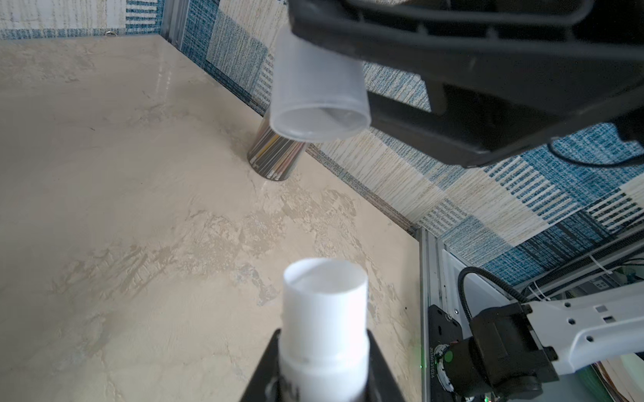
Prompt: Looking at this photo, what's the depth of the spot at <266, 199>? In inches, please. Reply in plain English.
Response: The depth of the spot at <266, 199> is 16.5 inches.

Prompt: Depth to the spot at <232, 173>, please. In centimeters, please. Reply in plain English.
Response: From the viewpoint of this photo, the spot at <232, 173> is 41.3 centimeters away.

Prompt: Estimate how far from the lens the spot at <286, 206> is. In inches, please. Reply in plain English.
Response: The range from the camera to the spot at <286, 206> is 17.0 inches.

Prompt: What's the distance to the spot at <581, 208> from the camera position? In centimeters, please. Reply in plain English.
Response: Measured from the camera, the spot at <581, 208> is 51.5 centimeters away.

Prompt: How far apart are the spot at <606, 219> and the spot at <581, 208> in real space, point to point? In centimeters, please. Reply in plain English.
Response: The Euclidean distance from the spot at <606, 219> to the spot at <581, 208> measures 5.2 centimeters.

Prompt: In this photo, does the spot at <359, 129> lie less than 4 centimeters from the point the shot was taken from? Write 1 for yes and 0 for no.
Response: 0

